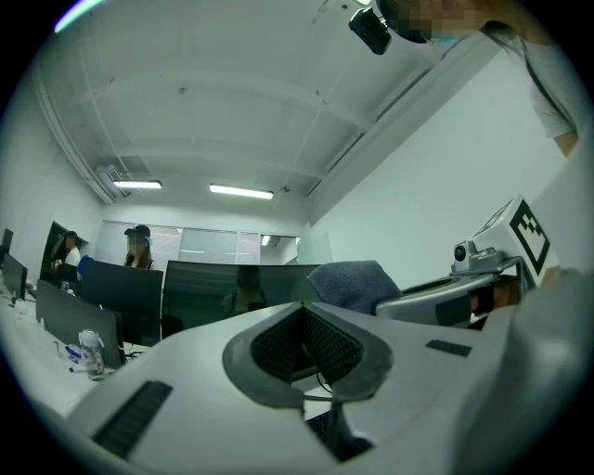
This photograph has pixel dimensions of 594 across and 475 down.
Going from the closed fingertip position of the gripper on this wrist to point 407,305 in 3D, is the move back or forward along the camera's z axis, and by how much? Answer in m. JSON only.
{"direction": "back", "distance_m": 0.026}

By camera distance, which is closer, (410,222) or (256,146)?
(410,222)

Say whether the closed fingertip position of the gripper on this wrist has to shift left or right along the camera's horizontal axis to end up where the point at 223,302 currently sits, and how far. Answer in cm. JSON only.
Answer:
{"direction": "left", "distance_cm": 22.0}

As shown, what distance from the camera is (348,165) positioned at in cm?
258.2

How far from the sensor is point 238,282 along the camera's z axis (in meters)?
0.380

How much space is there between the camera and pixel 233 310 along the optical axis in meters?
0.340

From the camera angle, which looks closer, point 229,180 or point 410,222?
point 410,222

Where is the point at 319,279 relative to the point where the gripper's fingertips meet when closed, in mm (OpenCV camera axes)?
(12, -7, 27)

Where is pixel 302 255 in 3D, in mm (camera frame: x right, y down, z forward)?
(50, 487, 3086)

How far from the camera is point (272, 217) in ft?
11.143

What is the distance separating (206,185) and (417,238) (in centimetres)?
414.5

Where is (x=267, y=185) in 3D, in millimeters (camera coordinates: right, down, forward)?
(-835, -1271, 3475)

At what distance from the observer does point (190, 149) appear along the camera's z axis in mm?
2007

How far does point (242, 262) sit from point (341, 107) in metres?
3.246

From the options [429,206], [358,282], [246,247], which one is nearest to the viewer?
[358,282]

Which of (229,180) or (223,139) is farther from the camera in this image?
(229,180)

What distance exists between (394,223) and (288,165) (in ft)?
7.584

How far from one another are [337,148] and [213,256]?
340.3 centimetres

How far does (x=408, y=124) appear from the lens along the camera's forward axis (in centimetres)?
138.5

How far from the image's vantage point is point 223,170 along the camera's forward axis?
9.217ft

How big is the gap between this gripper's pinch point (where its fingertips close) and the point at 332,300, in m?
0.026

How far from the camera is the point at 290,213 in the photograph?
3.640 metres

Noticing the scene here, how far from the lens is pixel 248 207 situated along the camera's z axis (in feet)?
10.639

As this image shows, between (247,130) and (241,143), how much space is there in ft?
1.022

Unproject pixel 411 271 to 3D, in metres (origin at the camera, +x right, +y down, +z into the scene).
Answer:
(1.182, 0.399, 1.224)

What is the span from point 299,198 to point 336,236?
191.0 centimetres

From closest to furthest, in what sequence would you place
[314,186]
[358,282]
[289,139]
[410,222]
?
1. [358,282]
2. [410,222]
3. [289,139]
4. [314,186]
